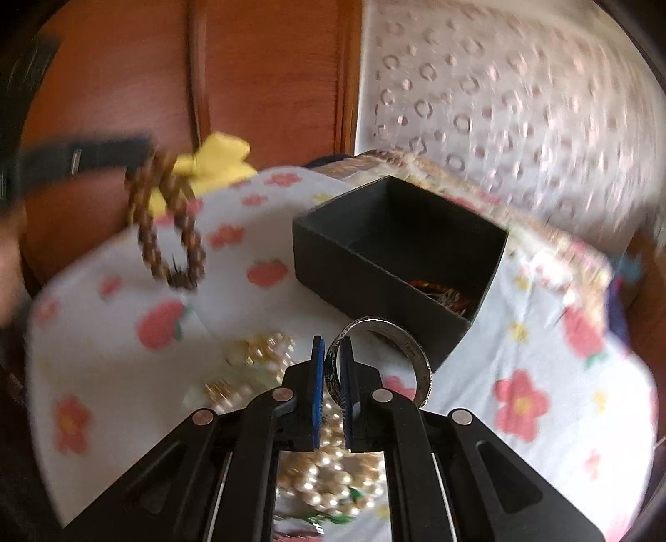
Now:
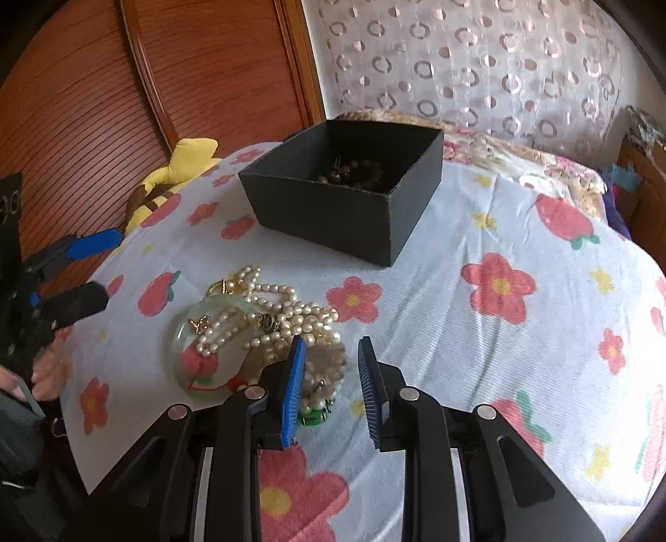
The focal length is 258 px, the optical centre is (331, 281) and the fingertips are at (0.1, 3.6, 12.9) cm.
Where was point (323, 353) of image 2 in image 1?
[358, 464]
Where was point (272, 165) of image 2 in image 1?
[325, 217]
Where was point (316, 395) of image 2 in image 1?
[348, 503]
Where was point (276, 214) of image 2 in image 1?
[323, 280]
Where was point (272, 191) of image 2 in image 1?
[331, 259]
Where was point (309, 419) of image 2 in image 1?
[337, 520]
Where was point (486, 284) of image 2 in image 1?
[512, 402]
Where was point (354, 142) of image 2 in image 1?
[413, 214]
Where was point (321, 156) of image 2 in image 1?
[374, 218]
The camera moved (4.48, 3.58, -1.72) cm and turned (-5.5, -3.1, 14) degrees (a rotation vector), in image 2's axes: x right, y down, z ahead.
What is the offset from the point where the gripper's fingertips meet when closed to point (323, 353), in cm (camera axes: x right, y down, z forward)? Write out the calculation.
Match in image 1: (358, 464)
Lens distortion: too large to triangulate
Depth: about 12.4 cm
Right of the camera = (x - centre x) * depth / focal length = (323 - 331) * 12.4 / 258 = -0.4 cm
Down from the camera = (y - centre y) * depth / focal length = (353 - 281) * 12.4 / 258 = 3.5 cm
Offset = (right, down, depth) - fingertips = (-0.4, 3.5, 12.4) - (0.1, 3.6, 12.9) = (-0.5, -0.1, -0.5) cm
Would the fingertips close on that exact spot? yes
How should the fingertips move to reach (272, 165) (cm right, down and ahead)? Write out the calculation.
Match in image 1: (325, 217)
Lens distortion: too large to triangulate
Depth: about 20.4 cm
Right of the camera: about -5.2 cm
Down from the camera: about -10.1 cm
Offset = (right, down, depth) - fingertips = (-5.2, -10.1, 20.4) - (0.1, 3.6, 12.9) = (-5.3, -13.7, 7.5) cm
Would the fingertips close on that exact spot? no
